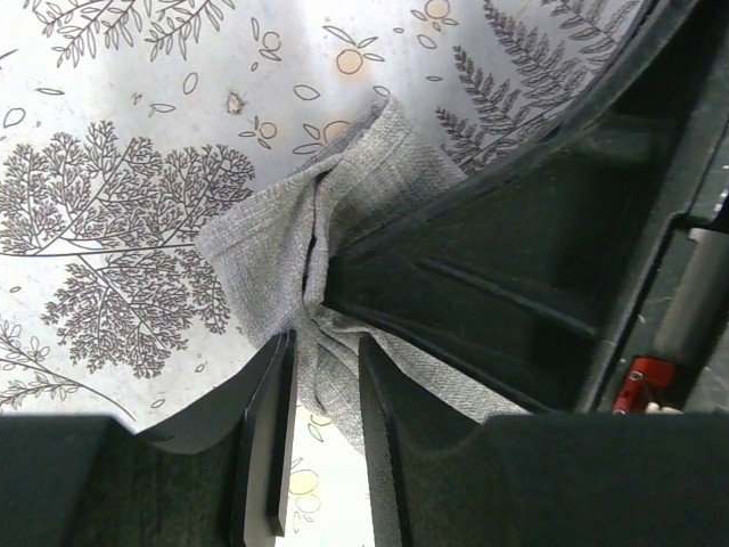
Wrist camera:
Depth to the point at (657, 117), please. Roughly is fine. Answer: 0.10 m
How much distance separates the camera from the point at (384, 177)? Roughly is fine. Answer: 0.16 m
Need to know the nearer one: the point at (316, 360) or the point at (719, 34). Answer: The point at (719, 34)
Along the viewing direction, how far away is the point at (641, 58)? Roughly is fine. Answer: 0.09 m
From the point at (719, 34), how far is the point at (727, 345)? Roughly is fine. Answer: 0.06 m
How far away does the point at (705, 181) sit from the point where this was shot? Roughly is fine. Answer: 0.09 m
